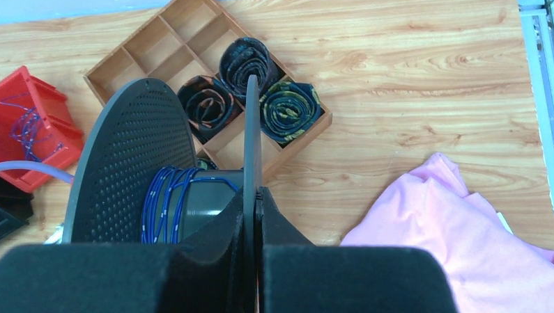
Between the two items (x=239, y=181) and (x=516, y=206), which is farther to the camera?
(x=516, y=206)

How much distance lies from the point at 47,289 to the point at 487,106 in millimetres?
530

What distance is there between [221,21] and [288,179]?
293 mm

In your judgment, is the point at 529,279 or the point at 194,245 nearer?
the point at 194,245

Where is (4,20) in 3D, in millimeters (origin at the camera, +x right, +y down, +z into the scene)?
(-601, -301, 635)

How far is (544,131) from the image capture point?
43.0 centimetres

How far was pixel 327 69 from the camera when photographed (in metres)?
0.491

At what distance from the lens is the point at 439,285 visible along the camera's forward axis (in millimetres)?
31

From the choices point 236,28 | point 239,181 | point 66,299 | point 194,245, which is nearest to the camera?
point 66,299

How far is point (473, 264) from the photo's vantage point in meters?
0.369

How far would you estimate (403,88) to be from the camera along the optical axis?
46.3 centimetres

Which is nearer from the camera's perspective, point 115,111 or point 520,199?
point 115,111

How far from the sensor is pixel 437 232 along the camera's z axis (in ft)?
1.265

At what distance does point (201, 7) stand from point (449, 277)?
0.585m

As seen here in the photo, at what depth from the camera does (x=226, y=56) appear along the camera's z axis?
1.481 feet

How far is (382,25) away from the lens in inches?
19.44

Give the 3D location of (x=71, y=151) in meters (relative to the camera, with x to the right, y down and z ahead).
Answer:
(-0.346, -0.008, 0.489)

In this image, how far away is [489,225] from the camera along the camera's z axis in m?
0.373

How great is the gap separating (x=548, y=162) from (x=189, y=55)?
0.565m

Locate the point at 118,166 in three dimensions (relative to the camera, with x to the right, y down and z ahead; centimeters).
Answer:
(-7.2, 0.5, 13.3)

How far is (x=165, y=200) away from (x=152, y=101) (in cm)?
5.6

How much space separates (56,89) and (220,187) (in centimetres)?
58.9

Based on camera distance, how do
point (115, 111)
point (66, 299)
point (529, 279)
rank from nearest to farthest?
point (66, 299) → point (115, 111) → point (529, 279)
